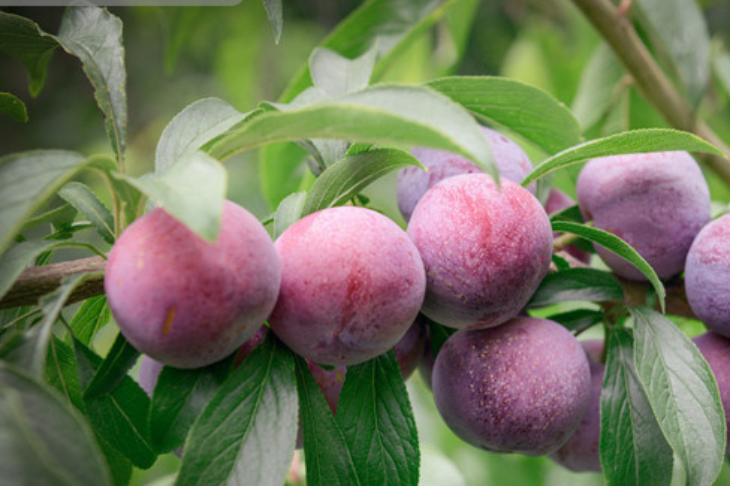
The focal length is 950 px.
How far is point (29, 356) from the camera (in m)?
0.260
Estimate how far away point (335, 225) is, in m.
0.282
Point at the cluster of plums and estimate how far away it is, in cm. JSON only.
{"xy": [488, 296], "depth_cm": 29.8}
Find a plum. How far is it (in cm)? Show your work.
Position in the image: (192, 286)
Opposite edges: (108, 304), (278, 268)
Apparent span = √((278 − 108)² + (304 − 268)²) = 174 px
Actual span ≈ 4.8 cm
Distance = focal length × actual span / apparent span = 950 × 4.8 / 174 = 26.2 cm
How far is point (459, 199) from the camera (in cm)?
29.9
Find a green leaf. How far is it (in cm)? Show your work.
Position in the image: (364, 124)
Opposite edges: (205, 145), (477, 124)
Apparent span = √((477 − 205)² + (145 − 124)²) = 273 px
Actual span ≈ 7.3 cm
Distance = focal length × actual span / apparent span = 950 × 7.3 / 273 = 25.4 cm
